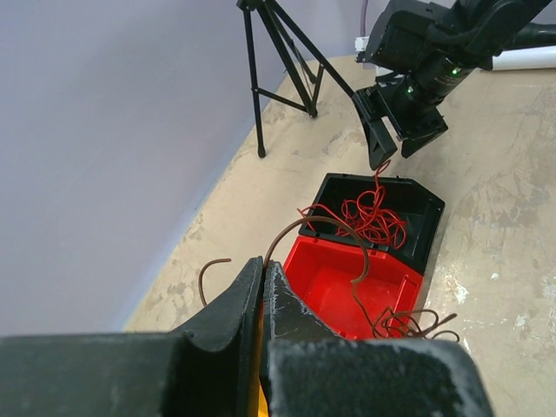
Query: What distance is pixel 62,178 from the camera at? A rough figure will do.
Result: 59 cm.
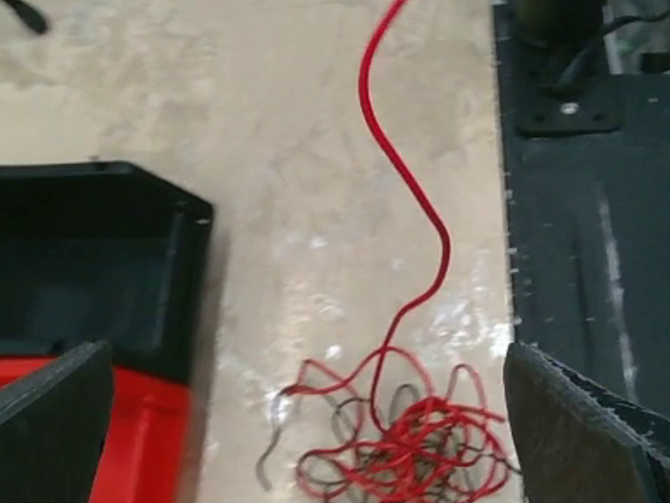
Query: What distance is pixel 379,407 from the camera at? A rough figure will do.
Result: 39 cm.
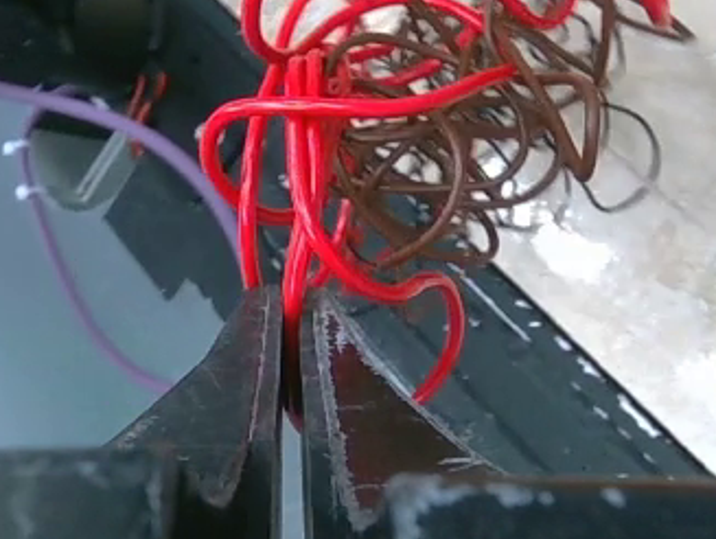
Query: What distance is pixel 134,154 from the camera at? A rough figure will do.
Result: 44 cm.
